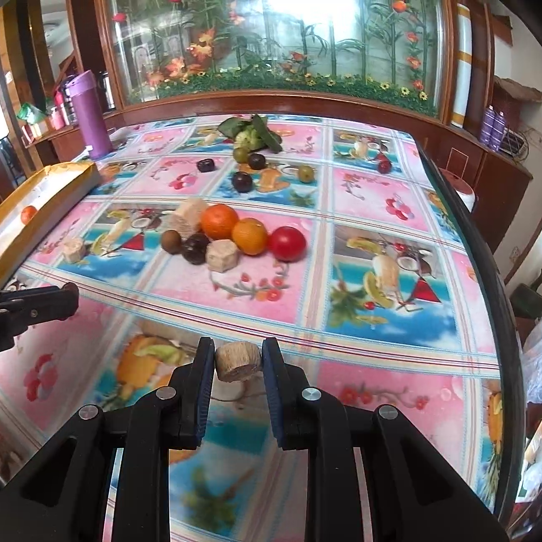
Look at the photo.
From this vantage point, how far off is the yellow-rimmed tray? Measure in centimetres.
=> 41.6 cm.
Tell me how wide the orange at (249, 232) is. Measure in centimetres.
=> 3.3 cm.
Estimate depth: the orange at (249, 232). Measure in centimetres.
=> 21.2 cm.
